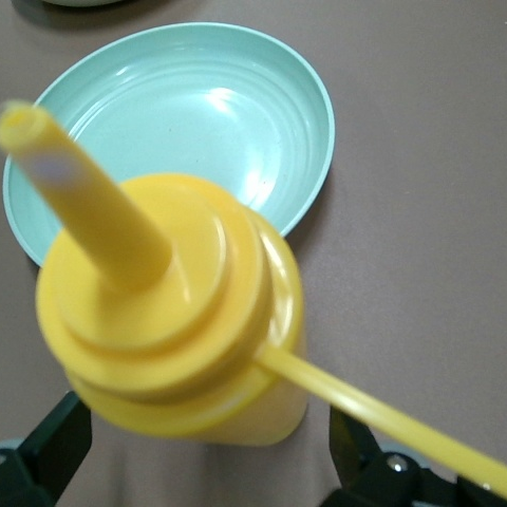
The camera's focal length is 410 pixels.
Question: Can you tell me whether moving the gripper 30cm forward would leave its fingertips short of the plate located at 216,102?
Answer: No

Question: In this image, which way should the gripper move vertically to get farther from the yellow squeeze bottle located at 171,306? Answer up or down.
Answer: down

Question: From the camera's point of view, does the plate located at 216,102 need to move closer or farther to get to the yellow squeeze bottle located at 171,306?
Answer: closer

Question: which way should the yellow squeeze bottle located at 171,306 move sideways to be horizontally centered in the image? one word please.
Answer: right

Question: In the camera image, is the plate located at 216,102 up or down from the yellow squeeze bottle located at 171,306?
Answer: up

